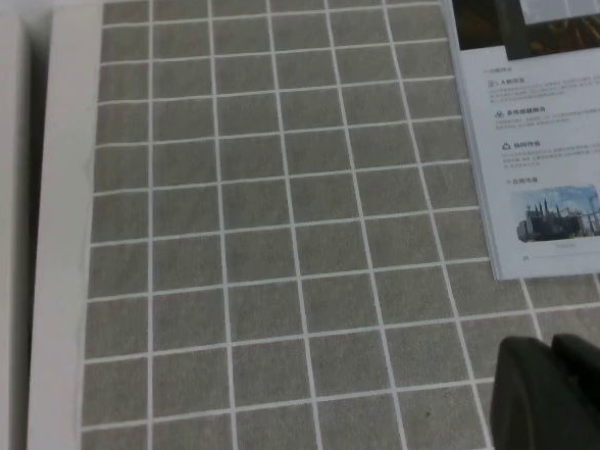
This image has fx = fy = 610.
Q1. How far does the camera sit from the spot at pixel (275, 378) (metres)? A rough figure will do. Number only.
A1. 0.40

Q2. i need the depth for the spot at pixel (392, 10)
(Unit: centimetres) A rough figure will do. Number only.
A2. 53

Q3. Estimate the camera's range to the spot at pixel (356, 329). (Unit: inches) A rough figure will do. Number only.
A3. 16

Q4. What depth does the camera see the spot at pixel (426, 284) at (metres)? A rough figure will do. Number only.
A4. 0.42

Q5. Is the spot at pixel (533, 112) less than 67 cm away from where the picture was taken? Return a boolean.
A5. true

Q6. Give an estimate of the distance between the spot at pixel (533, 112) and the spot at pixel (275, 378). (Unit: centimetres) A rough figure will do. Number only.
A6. 28

